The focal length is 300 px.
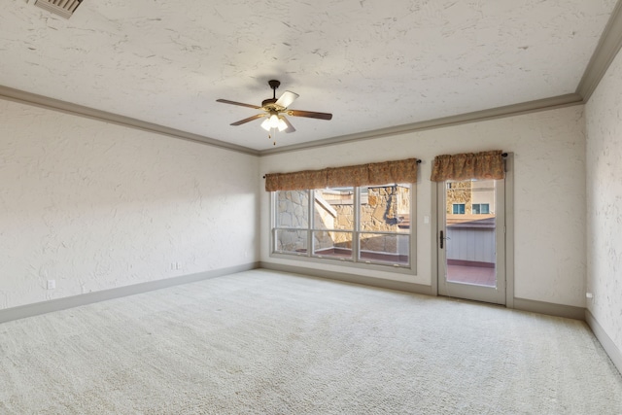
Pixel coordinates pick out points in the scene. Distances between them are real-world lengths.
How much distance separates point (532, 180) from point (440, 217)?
1.22 metres

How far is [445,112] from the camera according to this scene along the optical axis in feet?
13.9

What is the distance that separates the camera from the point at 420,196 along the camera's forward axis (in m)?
4.79

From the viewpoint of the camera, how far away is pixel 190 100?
386 cm

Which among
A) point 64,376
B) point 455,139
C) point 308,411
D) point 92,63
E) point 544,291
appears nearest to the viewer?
point 308,411

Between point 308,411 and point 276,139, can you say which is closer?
point 308,411

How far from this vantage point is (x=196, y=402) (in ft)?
6.76

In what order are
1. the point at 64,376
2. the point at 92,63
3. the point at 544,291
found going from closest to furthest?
the point at 64,376 → the point at 92,63 → the point at 544,291

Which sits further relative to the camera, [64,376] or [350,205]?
[350,205]

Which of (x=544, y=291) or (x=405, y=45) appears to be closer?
(x=405, y=45)

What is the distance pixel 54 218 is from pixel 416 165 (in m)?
5.06

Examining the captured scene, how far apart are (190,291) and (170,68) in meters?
3.30

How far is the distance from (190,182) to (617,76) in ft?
18.2

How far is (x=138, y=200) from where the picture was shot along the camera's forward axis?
4703 mm

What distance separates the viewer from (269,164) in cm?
664

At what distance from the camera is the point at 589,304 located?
133 inches

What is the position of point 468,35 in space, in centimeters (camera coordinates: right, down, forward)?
(126, -138, 243)

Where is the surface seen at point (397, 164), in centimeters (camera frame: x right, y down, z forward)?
(140, -69, 493)

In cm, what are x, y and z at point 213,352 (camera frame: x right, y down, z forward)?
(-89, 133, 278)

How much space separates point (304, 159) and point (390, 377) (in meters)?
4.48

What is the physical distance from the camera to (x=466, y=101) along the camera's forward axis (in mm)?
3834

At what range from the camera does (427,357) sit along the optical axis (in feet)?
8.80

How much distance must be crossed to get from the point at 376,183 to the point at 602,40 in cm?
312
